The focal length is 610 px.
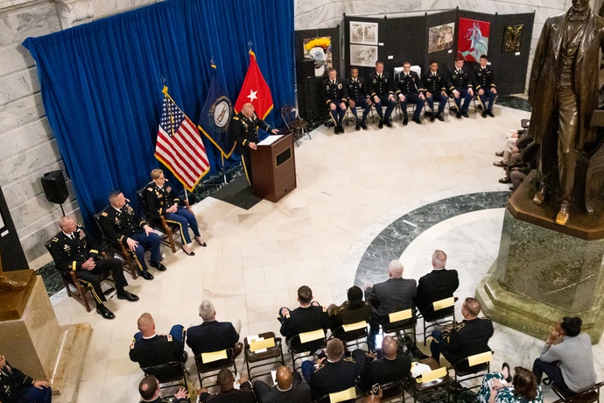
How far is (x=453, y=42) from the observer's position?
13.4 metres

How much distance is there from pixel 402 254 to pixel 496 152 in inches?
149

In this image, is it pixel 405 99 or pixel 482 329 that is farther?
pixel 405 99

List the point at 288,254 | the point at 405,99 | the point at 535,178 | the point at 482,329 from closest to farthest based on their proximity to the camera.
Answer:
the point at 482,329
the point at 535,178
the point at 288,254
the point at 405,99

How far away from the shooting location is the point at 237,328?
7.72 metres

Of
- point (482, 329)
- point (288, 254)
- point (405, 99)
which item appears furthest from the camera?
point (405, 99)

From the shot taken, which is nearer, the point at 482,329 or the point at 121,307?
the point at 482,329

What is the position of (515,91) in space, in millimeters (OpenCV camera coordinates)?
(4880, -2515, 13616)

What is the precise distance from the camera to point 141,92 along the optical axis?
9.50 meters

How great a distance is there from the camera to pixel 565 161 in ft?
20.8

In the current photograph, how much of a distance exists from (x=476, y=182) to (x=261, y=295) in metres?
4.49

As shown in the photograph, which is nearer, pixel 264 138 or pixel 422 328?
pixel 422 328

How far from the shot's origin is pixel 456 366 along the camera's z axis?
6252 mm

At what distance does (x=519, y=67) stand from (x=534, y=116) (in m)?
7.41

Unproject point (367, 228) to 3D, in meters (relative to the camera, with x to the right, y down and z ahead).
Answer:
(1.02, 0.42, 9.44)

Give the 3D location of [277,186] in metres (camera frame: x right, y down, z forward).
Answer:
(-0.39, -0.26, 10.22)

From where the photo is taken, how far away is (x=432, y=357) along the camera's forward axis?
670 centimetres

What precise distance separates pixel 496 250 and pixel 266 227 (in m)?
3.55

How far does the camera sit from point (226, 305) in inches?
320

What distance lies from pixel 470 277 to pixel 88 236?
565 centimetres

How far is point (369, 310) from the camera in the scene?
6.69 meters

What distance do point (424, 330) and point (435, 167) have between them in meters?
4.61

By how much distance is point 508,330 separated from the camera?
290 inches
